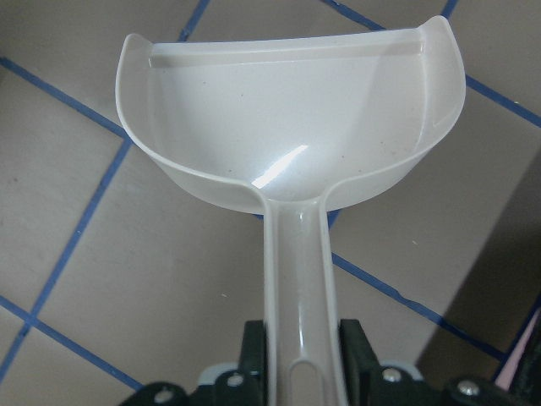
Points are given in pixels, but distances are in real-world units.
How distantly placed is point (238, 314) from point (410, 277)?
18.8cm

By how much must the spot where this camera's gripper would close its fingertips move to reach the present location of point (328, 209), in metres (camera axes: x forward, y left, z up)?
(0.037, -0.016, 0.054)

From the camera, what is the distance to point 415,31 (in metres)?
0.278

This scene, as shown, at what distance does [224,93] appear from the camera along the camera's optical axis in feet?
0.908

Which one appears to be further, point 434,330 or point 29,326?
point 29,326

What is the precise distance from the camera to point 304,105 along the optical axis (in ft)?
0.896

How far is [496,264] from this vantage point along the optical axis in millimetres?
404

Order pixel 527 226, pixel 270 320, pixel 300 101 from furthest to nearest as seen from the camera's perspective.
pixel 527 226
pixel 300 101
pixel 270 320

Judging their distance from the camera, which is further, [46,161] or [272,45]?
[46,161]

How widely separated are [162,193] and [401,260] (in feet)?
0.879

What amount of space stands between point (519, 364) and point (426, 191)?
201 mm

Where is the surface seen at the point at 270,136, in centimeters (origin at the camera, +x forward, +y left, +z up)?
(26.8, 0.1, 4.5)

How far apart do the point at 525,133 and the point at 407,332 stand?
23.8 cm

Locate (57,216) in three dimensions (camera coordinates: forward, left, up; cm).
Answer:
(45.1, 24.6, -1.5)

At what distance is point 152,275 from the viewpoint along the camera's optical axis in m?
0.440

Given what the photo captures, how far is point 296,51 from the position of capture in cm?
27.7

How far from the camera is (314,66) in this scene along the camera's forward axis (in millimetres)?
279

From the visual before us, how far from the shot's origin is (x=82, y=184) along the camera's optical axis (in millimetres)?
447

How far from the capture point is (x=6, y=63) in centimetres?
45.5

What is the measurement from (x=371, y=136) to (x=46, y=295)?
0.407 meters

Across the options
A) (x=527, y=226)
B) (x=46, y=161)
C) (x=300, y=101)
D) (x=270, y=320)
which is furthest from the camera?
(x=46, y=161)

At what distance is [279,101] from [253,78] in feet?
0.084

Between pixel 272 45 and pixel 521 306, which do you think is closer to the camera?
pixel 272 45

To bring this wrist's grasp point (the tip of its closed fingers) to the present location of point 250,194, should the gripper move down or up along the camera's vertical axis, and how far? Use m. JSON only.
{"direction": "up", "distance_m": 0.062}

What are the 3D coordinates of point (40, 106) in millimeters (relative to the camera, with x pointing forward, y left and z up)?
(451, 267, 111)

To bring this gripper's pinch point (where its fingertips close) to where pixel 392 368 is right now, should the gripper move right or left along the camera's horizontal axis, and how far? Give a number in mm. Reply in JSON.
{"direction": "right", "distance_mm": 24}

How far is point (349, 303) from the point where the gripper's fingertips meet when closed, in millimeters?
273
